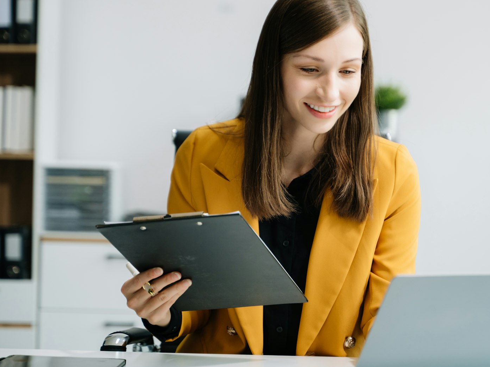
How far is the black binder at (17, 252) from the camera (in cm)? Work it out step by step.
Edges: (17, 226), (17, 278)
Physical size ≈ 23.8 cm
Size in the image = 278 - 226 = 52 px
Focal length ≈ 570 px
Distance from the camera = focal length × physical size / size in the image = 570 × 23.8 / 52 = 260.9 cm
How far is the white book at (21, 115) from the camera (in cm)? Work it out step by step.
Edges: (21, 86), (21, 152)
Physical size ≈ 30.7 cm
Size in the image = 152 - 86 = 66 px
Distance from the camera = focal length × physical size / size in the image = 570 × 30.7 / 66 = 265.1 cm
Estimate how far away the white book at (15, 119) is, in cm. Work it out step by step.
Edges: (15, 86), (13, 152)
Physical size ≈ 31.1 cm
Size in the image = √((15 - 13)² + (152 - 86)²) = 66 px
Distance from the camera = focal length × physical size / size in the image = 570 × 31.1 / 66 = 268.6 cm
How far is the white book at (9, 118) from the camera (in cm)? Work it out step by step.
Edges: (11, 86), (8, 152)
Physical size ≈ 30.9 cm
Size in the image = √((11 - 8)² + (152 - 86)²) = 66 px
Distance from the camera = focal length × physical size / size in the image = 570 × 30.9 / 66 = 266.9 cm
